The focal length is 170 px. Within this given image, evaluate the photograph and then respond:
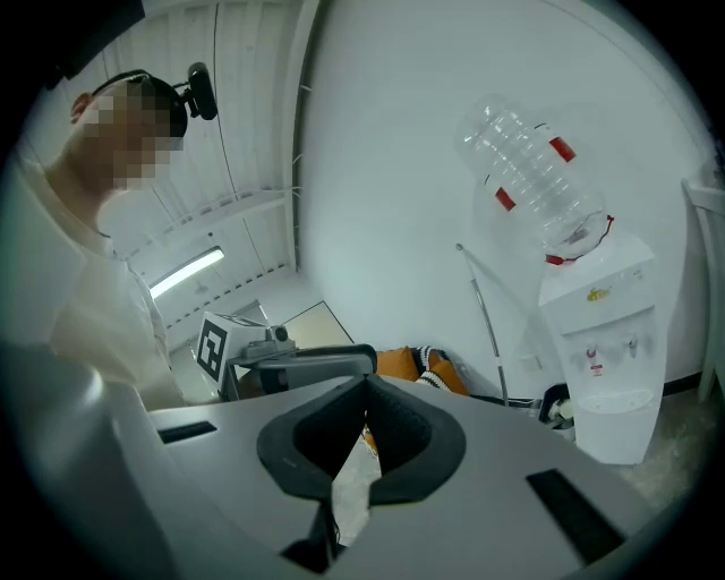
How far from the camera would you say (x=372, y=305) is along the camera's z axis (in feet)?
5.503

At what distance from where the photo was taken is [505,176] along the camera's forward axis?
29.1 cm

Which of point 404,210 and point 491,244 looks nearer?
point 491,244

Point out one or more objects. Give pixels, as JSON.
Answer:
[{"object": "dispenser", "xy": [599, 361]}]

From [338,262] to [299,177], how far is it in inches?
41.60

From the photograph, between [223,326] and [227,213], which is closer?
[223,326]

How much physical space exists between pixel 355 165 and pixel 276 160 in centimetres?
112.1

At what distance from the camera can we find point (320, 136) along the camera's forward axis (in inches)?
41.62

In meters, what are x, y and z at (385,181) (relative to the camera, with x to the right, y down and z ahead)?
(0.112, -0.616, 0.863)

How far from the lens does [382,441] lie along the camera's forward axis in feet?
0.276

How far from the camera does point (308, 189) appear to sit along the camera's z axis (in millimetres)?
1604

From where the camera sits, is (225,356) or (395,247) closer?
(225,356)

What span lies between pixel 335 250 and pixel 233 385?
1.719 meters

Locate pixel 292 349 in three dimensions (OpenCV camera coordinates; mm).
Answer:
(-90, 72, 196)

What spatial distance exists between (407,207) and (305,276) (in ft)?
9.532

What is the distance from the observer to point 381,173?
2.802 feet

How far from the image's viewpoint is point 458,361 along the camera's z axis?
41.33 inches

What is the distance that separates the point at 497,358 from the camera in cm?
58.2
